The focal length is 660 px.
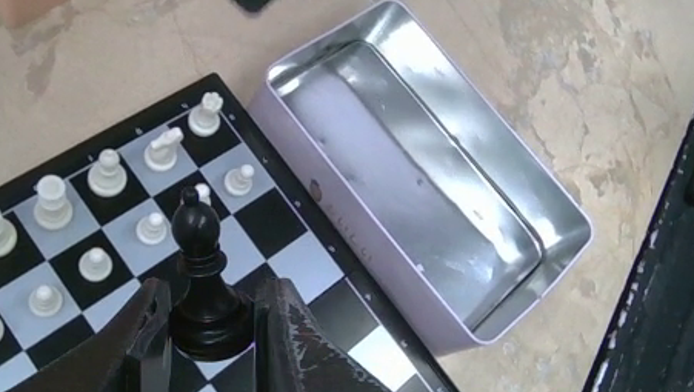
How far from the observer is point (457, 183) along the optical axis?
44.0 cm

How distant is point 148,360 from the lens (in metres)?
0.102

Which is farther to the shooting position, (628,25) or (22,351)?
(628,25)

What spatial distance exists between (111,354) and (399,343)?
0.289m

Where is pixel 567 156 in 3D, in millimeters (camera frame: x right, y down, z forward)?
(152, -28, 489)

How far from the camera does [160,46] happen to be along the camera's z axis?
396 mm

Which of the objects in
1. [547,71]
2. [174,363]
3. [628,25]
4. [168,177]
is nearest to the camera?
[174,363]

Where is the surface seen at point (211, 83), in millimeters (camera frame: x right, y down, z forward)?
(-81, -66, 384)

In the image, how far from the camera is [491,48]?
1.640 feet

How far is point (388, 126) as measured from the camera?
437mm

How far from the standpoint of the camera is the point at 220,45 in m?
0.413

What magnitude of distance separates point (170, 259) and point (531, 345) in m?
0.227

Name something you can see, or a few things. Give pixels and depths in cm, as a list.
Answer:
- board [308,266]: 36.5 cm

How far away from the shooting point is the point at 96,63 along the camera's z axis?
37.6 cm

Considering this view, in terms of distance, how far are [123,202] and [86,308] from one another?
5.9 centimetres

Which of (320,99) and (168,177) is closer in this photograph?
(168,177)

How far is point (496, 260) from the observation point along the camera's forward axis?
0.430m

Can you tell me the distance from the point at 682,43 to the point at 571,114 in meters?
0.151
